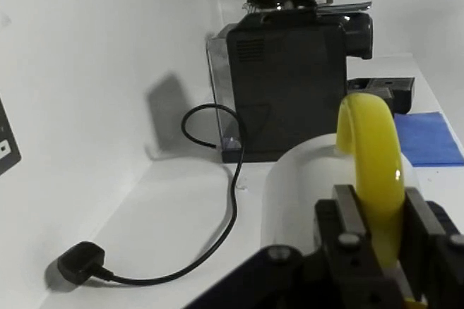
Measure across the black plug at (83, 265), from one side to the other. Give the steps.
True size ~ 4.2 cm
Opposite edges: (72, 247), (91, 276)
Size in the image = sqrt((91 - 72)**2 + (276 - 247)**2) = 35 px
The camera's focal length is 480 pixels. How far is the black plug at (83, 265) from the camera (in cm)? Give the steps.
Depth = focal length * true size / size in the image = 480 * 4.2 / 35 = 57.6 cm
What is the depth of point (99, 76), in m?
0.74
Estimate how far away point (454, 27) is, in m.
1.39
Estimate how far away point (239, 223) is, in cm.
69.9
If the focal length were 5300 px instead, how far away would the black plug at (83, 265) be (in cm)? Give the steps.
Depth = focal length * true size / size in the image = 5300 * 4.2 / 35 = 636.0 cm
